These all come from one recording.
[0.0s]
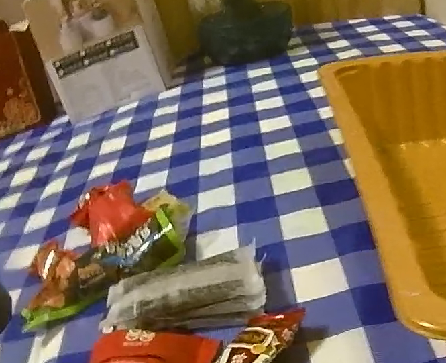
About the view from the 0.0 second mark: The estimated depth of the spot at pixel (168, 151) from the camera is 18.4 inches.
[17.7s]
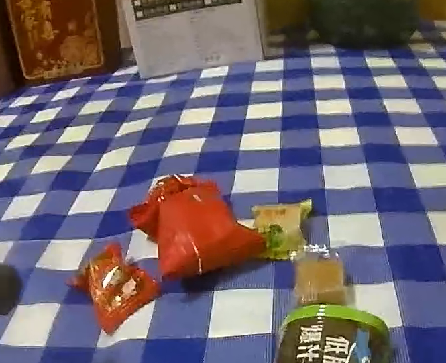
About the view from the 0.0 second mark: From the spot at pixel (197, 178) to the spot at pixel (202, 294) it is 6.7 inches.
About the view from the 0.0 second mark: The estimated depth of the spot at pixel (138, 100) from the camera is 24.8 inches.
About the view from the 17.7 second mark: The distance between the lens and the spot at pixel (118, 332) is 8.6 inches.
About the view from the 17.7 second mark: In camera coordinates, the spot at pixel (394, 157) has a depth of 12.5 inches.
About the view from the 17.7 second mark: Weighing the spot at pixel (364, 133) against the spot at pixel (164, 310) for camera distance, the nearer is the spot at pixel (164, 310).
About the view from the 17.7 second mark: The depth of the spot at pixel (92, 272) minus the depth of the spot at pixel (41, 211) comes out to -3.7 inches.
